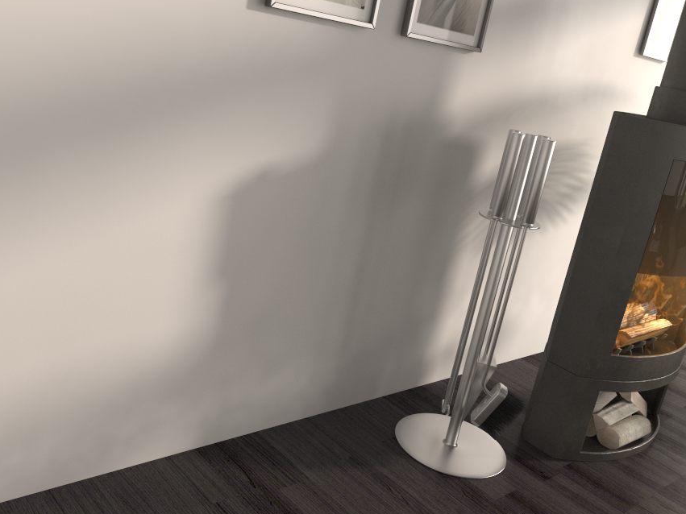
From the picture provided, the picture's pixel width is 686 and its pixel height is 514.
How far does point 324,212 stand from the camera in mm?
2270

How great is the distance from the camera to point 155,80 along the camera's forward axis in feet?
5.65

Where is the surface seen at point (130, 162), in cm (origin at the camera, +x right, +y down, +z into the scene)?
(-53, -24, 176)

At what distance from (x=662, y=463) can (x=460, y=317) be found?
92 centimetres

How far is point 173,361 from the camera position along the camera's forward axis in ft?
6.79

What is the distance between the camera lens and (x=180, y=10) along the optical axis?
1.70 m

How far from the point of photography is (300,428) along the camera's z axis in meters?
2.49

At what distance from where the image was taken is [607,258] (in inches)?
96.1

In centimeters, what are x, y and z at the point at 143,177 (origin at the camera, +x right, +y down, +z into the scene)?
(-51, -20, 179)

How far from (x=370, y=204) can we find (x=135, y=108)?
93 cm

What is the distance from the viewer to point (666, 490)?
8.53ft

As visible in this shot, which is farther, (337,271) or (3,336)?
(337,271)

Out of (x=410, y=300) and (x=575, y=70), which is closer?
(x=410, y=300)

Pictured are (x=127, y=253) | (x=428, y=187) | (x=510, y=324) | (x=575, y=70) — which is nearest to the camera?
(x=127, y=253)

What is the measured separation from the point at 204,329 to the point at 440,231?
40.9 inches

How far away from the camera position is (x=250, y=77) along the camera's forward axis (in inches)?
75.0

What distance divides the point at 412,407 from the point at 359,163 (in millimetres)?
1034

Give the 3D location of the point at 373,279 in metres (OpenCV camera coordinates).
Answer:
(0.11, 0.08, 2.55)

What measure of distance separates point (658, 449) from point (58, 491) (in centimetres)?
222

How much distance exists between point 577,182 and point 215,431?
200 cm

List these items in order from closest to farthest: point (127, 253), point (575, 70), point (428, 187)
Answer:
point (127, 253) → point (428, 187) → point (575, 70)

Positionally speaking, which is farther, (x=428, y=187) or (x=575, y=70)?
(x=575, y=70)

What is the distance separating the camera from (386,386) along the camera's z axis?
2.83 metres
